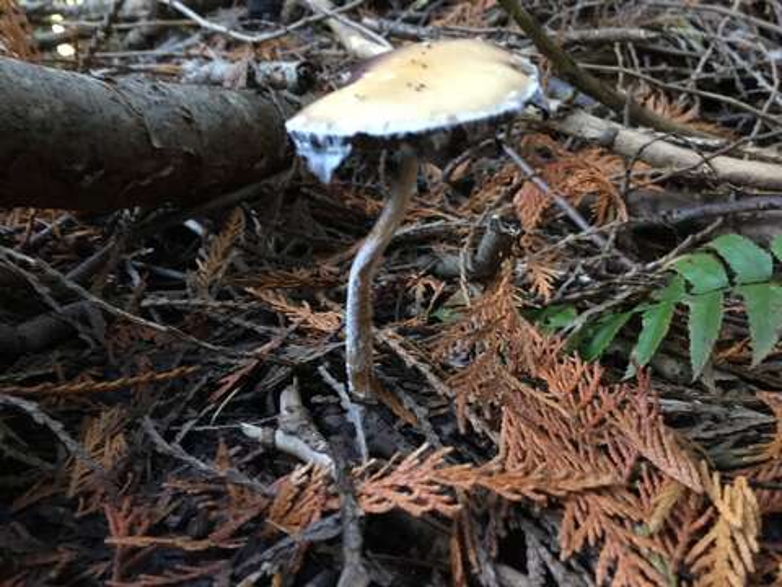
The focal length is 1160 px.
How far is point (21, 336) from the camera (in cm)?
36.9
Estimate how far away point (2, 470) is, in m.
0.33
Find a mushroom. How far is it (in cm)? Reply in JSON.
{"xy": [408, 127], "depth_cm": 27.6}
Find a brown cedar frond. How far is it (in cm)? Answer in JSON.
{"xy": [574, 186], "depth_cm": 41.2}
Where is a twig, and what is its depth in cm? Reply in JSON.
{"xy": [564, 206], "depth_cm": 41.7}
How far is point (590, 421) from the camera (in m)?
0.33
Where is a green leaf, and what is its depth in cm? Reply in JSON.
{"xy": [702, 328], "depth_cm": 34.1}
